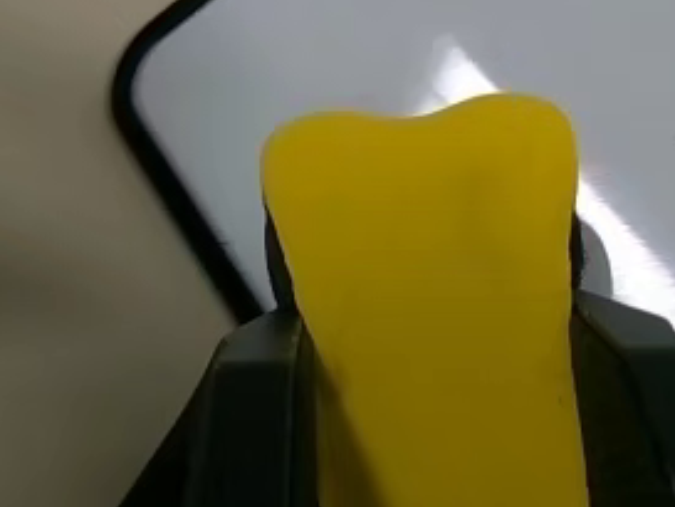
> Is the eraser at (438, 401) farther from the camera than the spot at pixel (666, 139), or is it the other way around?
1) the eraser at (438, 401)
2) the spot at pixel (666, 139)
2) the spot at pixel (666, 139)
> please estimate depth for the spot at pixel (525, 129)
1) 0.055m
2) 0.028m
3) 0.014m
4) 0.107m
4) 0.107m
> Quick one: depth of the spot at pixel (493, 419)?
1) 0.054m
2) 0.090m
2) 0.090m
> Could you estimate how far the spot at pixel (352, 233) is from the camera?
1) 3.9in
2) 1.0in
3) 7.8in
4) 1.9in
1) 3.9in
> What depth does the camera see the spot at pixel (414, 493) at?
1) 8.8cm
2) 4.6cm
1) 8.8cm
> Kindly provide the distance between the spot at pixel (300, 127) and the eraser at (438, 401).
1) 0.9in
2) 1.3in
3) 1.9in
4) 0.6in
2) 1.3in
